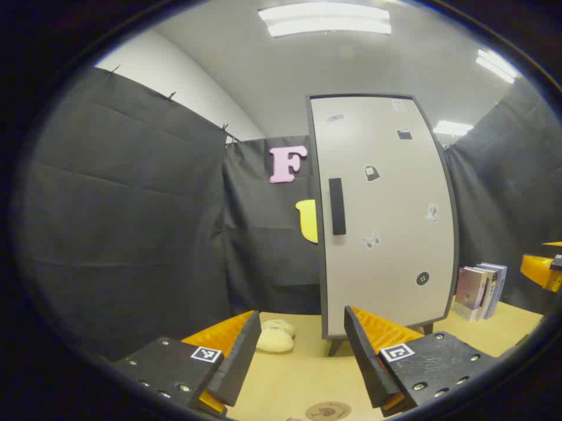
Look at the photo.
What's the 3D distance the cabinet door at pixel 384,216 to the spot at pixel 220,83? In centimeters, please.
roughly 326.9 centimeters
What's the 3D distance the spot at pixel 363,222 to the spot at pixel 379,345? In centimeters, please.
roughly 39.2 centimeters
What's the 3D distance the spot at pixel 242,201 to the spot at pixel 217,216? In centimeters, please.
roughly 25.5 centimeters
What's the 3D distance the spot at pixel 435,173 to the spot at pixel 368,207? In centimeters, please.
roughly 24.2 centimeters
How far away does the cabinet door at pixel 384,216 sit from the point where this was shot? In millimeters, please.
roughly 417 millimeters
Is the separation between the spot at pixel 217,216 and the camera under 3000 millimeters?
yes
